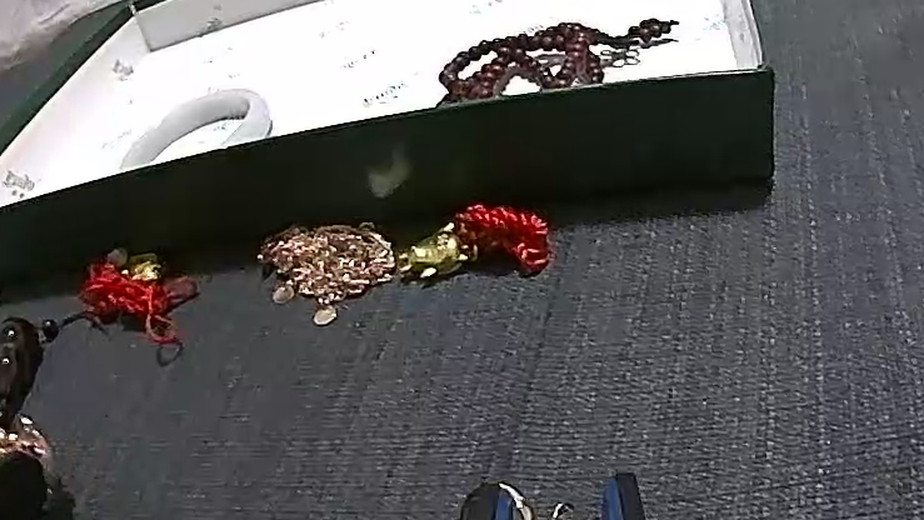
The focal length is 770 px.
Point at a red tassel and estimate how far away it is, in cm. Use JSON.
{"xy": [509, 231], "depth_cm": 19.2}
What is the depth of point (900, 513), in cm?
12.8
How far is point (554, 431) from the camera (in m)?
0.159
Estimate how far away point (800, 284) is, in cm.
17.3
